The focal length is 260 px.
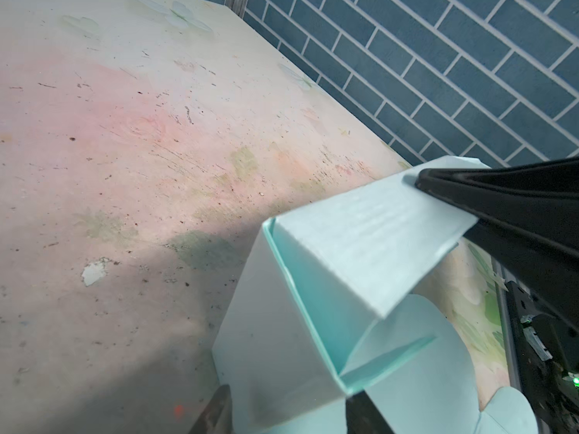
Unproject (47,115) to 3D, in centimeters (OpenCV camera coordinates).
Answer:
(-17.7, -6.8, 19.6)

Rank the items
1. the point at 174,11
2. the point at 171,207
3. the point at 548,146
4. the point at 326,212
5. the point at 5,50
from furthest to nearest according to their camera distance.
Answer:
the point at 548,146 → the point at 174,11 → the point at 5,50 → the point at 171,207 → the point at 326,212

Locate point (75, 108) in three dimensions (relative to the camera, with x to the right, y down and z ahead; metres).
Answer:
(-0.170, -0.080, 0.214)

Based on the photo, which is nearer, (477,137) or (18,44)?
(18,44)

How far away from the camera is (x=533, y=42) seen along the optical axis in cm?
45.6

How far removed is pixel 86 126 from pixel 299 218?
21.3 centimetres

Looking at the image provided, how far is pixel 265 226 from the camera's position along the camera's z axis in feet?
0.261

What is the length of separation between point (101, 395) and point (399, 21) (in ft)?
2.188

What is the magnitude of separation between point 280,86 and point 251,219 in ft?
1.053

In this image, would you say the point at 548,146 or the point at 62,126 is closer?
the point at 62,126

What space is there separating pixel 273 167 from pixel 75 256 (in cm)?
19.4

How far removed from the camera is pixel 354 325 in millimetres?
61

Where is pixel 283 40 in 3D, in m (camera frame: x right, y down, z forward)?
(-0.016, -0.389, 0.664)

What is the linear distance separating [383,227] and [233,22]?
2.077ft

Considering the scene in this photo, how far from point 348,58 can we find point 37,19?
51.9 centimetres

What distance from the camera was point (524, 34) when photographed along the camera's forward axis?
458mm

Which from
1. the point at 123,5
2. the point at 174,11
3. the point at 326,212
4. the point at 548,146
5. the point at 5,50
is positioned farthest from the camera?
the point at 548,146

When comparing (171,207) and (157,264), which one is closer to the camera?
(157,264)

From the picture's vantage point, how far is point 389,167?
1.553 feet

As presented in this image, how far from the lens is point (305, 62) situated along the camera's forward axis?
2.150ft

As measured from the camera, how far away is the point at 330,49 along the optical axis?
0.618 metres

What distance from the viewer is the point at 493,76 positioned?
1.619ft

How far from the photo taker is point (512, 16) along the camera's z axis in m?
0.460
